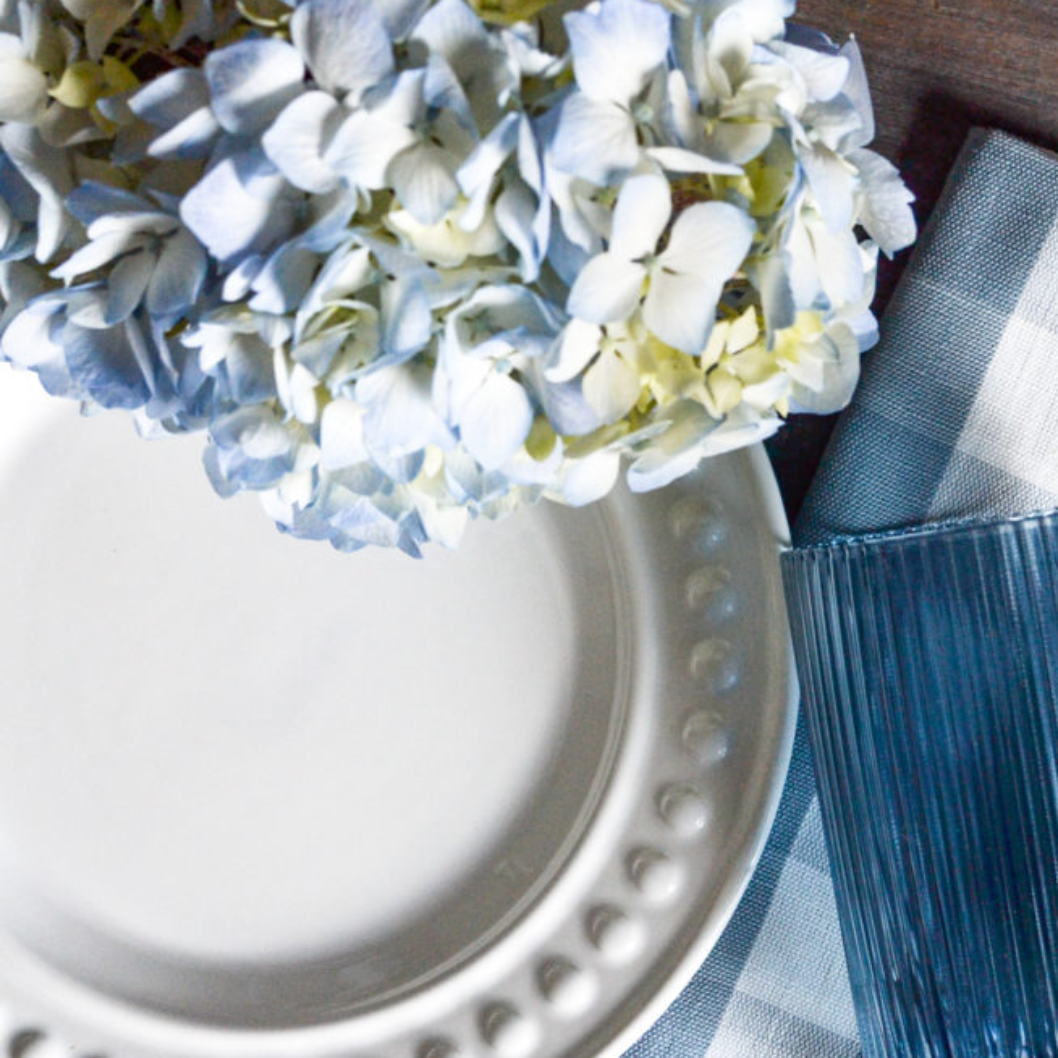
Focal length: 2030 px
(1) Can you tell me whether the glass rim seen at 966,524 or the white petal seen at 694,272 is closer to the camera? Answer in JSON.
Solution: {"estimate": "white petal"}
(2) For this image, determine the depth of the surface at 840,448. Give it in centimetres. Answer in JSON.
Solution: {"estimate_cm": 53.9}
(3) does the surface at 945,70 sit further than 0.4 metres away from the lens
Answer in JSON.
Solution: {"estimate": true}
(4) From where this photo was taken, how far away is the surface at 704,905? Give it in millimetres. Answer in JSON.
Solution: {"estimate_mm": 521}
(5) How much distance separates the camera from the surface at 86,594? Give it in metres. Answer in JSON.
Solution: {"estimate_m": 0.531}
